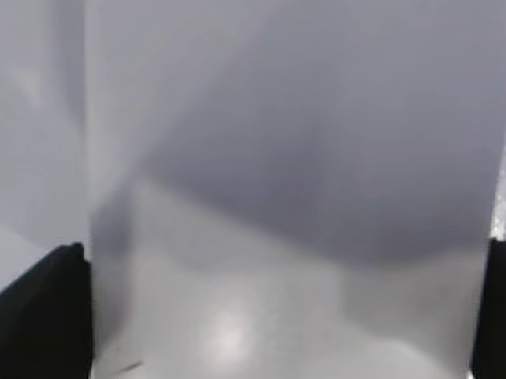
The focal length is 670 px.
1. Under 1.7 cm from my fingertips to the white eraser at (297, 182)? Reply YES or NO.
NO
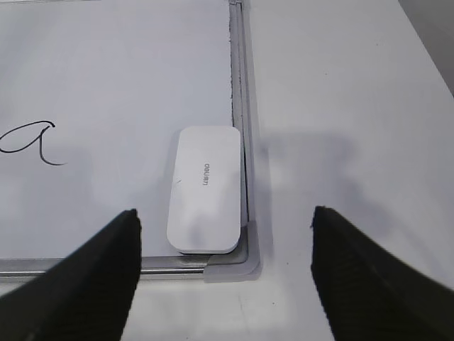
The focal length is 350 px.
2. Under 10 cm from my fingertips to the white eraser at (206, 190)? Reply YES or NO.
NO
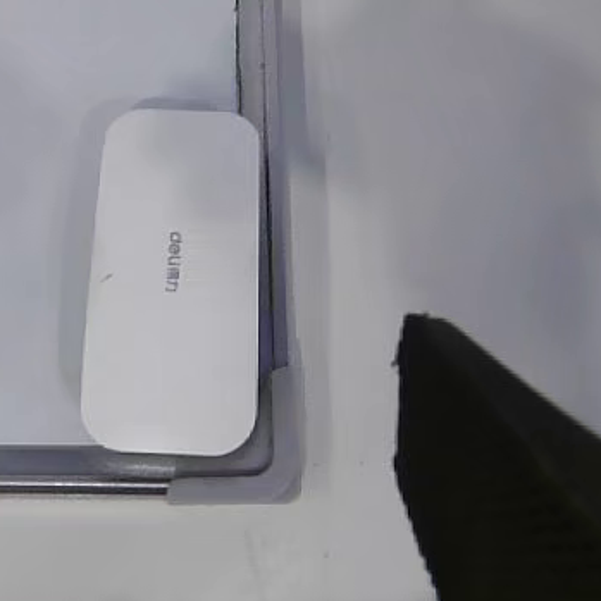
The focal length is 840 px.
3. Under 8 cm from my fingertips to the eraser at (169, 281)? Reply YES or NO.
NO
